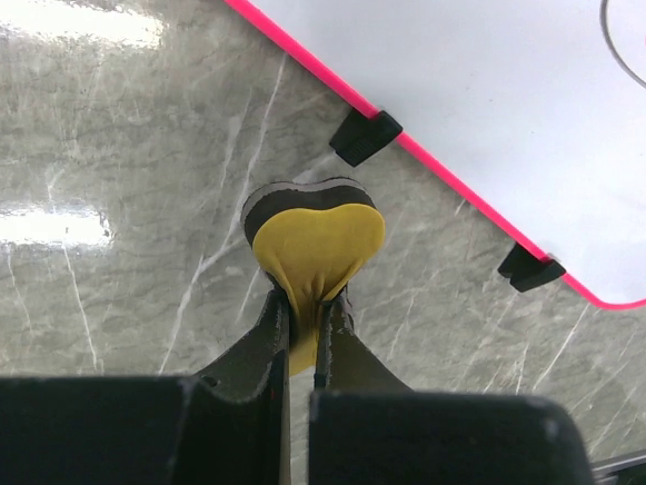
the yellow eraser seen at (315, 244) depth value (centimetres):
11.7
the surface at (473, 316) distance from lens (centimetres):
29.4
the surface at (188, 67) depth (centimetres):
18.9
the surface at (161, 149)/the surface at (426, 283) farther from lens:
surface at (426, 283)
the surface at (410, 156)/the surface at (274, 50) farther from lens:
surface at (410, 156)
the surface at (150, 239) camera distance (centimetres):
20.8
distance from the yellow eraser seen at (315, 244) to the surface at (274, 50) (centimetres):
12.1
